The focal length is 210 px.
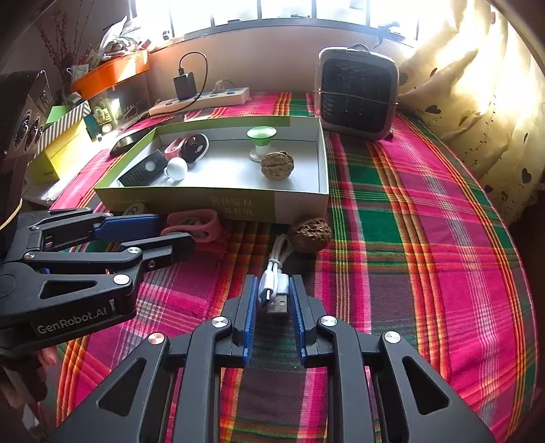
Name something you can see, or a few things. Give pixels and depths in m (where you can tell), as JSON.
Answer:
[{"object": "green-and-white open box", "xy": [299, 204], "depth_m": 0.146}, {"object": "bundled white USB cable", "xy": [274, 290]}, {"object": "grey fan heater", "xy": [357, 91], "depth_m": 0.213}, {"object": "power strip", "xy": [201, 100], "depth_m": 0.387}]

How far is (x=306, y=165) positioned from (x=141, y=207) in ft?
0.56

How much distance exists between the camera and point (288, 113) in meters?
0.34

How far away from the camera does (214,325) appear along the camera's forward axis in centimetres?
7.5

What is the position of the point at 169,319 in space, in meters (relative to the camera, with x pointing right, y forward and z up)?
(-0.068, 0.121, -0.061)

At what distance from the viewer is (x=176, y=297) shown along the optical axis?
13.1cm

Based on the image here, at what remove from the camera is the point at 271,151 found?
0.747ft

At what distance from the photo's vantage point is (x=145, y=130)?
33.1 centimetres

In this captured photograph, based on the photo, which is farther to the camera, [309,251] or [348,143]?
[348,143]

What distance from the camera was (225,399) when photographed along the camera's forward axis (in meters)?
0.09

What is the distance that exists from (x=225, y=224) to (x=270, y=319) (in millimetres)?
86

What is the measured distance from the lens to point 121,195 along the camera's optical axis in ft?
0.55

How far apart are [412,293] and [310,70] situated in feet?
1.77

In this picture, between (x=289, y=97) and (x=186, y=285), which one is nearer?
(x=186, y=285)

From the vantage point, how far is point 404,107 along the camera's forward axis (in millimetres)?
387

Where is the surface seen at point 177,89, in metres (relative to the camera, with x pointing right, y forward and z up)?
(-0.220, 0.383, 0.330)

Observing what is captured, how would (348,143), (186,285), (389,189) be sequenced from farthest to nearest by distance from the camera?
1. (348,143)
2. (389,189)
3. (186,285)

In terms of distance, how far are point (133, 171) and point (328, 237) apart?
211 mm
